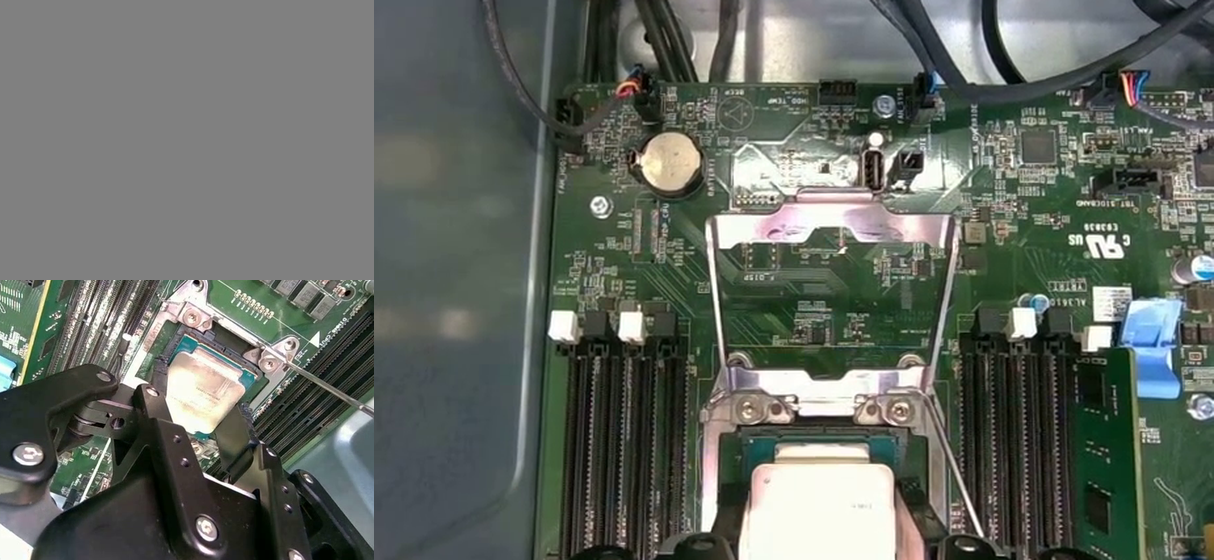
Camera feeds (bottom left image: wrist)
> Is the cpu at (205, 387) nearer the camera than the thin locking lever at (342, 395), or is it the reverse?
the thin locking lever
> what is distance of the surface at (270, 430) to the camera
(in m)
approximately 0.173 m
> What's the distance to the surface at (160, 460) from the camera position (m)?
approximately 0.077 m
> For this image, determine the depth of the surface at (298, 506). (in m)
approximately 0.092 m
